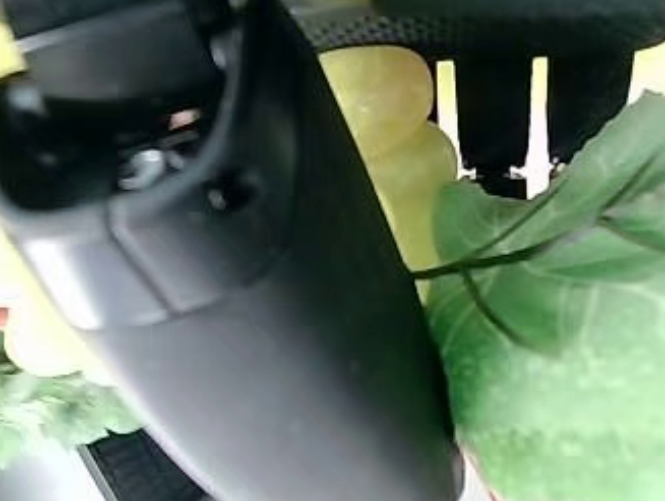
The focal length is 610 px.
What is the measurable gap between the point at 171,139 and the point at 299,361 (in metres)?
0.026

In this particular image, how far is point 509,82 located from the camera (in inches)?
4.57

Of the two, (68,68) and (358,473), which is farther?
(358,473)

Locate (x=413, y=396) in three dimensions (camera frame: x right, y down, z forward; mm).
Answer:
(11, 19, 80)

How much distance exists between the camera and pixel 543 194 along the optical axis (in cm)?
9.1

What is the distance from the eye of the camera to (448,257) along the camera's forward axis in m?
0.100

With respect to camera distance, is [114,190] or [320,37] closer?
[114,190]

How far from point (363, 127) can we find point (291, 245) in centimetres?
5.3

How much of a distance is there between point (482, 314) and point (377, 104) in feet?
0.136

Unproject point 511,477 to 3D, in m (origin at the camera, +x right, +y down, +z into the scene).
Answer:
(0.026, 0.033, 0.087)

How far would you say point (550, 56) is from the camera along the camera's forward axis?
0.336ft

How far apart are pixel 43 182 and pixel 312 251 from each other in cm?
2.4

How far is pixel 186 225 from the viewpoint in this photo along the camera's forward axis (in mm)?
54

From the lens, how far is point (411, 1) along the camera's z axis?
60 mm

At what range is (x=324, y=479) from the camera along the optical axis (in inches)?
3.06

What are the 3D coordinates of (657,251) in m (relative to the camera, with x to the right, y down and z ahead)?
(0.042, 0.000, 0.074)

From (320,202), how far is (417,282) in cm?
3.9

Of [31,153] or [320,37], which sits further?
[320,37]

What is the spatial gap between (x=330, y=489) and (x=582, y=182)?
0.055 metres

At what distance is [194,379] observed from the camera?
0.211 feet

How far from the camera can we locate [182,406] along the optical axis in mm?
67
